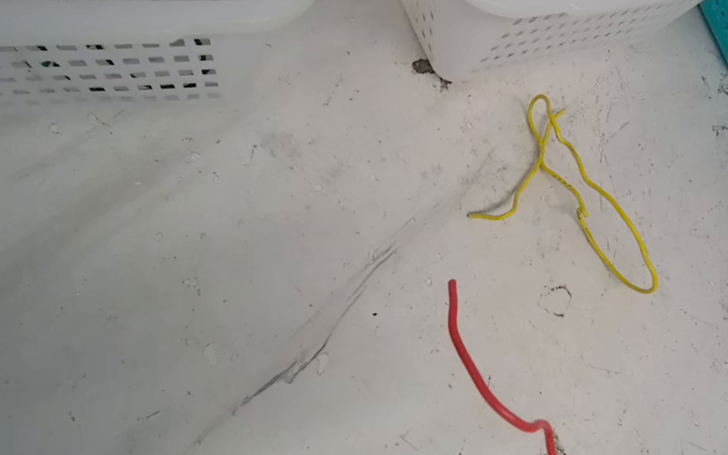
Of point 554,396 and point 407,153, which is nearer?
point 554,396

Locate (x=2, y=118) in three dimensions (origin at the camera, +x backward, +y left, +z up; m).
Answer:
(-0.305, 0.185, 0.050)

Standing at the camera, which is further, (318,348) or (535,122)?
(535,122)

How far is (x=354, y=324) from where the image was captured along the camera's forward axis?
0.284 m

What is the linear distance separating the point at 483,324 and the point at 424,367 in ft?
0.147

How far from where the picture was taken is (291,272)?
0.292 m

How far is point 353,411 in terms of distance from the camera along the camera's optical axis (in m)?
0.265

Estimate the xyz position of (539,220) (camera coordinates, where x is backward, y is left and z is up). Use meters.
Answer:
(-0.328, -0.117, 0.004)

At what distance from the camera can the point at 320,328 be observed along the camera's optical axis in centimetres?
28.1

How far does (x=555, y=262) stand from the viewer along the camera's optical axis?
1.043 ft

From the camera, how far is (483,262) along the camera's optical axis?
0.311m

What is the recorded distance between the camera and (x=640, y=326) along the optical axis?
30.8 cm

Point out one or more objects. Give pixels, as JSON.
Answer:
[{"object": "red cable", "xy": [541, 425]}, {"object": "short yellow cable", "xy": [587, 201]}]

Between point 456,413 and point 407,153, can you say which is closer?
point 456,413

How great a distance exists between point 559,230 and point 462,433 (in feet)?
0.469

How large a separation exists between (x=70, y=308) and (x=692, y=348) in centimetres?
36.4

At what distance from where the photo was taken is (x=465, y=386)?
278 mm

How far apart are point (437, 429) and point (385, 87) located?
0.207m
